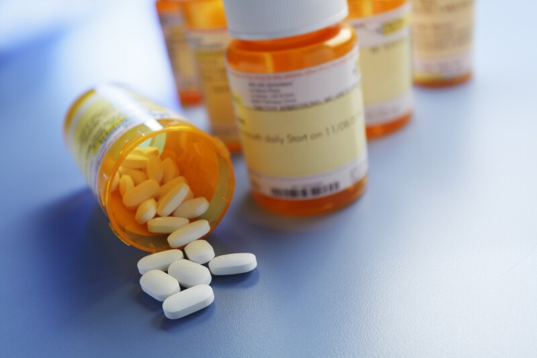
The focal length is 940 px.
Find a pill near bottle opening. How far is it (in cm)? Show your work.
Position in the image: (188, 301)
Endpoints: (164, 311), (212, 291)
Apparent span = √((212 − 164)² + (311 − 291)²) = 52 px
Physical span ≈ 1.6 cm
Depth = focal length × physical span / apparent span = 940 × 1.6 / 52 = 28.9 cm
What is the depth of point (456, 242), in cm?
29.6
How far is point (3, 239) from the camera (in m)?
0.344
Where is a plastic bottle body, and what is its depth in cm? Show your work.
Position in the image: (301, 119)
Endpoints: (291, 37), (313, 213)
Apparent span = √((313 − 291)² + (213 − 37)²) = 177 px
Physical span ≈ 5.8 cm
Depth = focal length × physical span / apparent span = 940 × 5.8 / 177 = 30.8 cm
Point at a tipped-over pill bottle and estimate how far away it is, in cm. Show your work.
Position in the image: (127, 142)
Endpoints: (68, 113), (226, 208)
Apparent span = √((226 − 68)² + (208 − 113)²) = 184 px
Physical span ≈ 6.3 cm
Depth = focal length × physical span / apparent span = 940 × 6.3 / 184 = 32.2 cm
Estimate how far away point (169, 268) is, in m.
0.297
